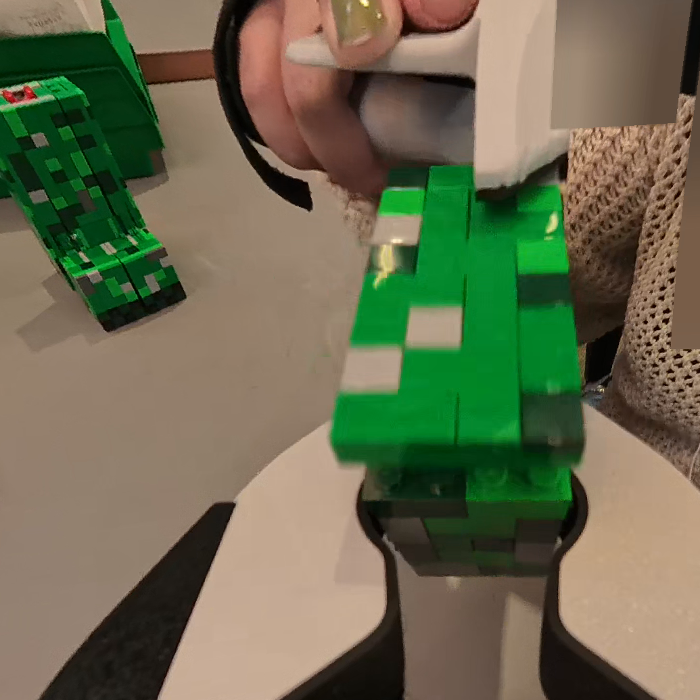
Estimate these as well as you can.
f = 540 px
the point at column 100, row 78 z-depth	58.7cm
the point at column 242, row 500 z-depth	9.7cm
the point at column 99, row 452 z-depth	39.8cm
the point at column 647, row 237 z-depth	34.9cm
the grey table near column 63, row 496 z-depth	37.5cm
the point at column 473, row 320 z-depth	8.6cm
